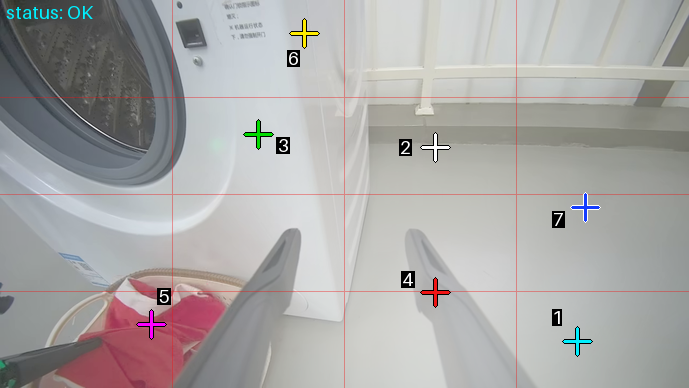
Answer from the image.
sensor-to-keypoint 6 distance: 9.0 in
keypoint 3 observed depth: 10.3 in
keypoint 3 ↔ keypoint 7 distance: 33.4 in
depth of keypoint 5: 15.7 in
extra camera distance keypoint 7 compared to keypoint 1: 9.8 in
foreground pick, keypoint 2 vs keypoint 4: keypoint 4
